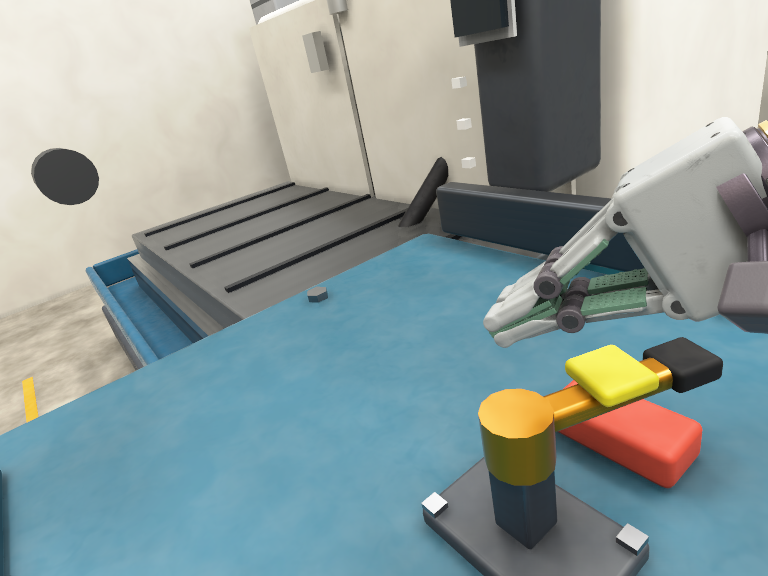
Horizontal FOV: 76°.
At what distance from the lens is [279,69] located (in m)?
2.343

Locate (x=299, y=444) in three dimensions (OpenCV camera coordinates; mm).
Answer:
(-95, 177, 553)

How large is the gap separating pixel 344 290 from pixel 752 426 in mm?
620

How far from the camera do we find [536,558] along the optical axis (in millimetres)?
368

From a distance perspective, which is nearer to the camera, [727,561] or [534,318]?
[534,318]

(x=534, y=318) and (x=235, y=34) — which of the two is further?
(x=235, y=34)

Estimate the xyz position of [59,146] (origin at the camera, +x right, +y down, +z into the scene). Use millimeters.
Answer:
(-2406, -1049, 3633)

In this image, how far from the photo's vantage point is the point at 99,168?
12.528ft

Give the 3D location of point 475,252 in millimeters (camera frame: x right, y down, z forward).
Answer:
(175, -68, 938)

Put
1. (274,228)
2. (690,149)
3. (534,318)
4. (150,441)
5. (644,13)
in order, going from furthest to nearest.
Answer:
(274,228)
(644,13)
(150,441)
(534,318)
(690,149)

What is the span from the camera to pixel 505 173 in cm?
118.3

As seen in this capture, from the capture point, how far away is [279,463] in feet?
1.747

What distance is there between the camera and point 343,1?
1764mm

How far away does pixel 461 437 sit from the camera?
1.690 feet

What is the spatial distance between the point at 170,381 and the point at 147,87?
3.919 metres

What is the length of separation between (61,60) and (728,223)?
14.502ft

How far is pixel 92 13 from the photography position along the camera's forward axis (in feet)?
11.687

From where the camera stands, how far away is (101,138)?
12.399 ft

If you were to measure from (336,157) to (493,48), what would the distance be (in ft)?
4.211

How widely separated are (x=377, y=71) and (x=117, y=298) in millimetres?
1750

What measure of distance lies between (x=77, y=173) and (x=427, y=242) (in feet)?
6.114

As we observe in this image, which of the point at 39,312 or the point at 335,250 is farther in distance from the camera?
the point at 39,312

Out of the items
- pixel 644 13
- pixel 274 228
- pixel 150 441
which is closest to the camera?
pixel 150 441
